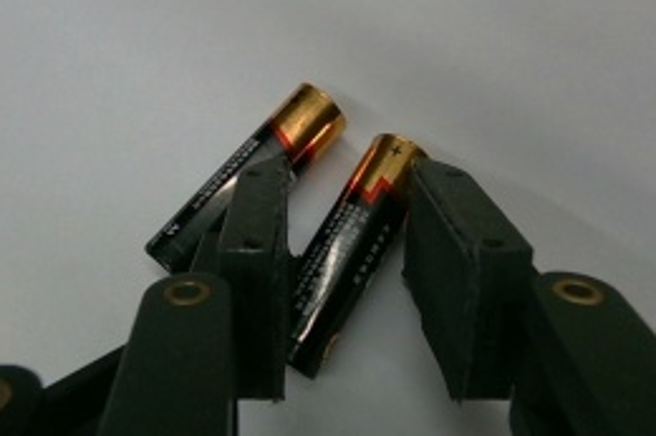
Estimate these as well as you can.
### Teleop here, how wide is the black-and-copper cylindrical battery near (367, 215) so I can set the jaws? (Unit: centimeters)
1.3 centimeters wide.

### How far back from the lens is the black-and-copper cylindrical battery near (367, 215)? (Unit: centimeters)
Looks like 10.2 centimeters.

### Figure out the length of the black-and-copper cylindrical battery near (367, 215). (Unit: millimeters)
48 millimeters.

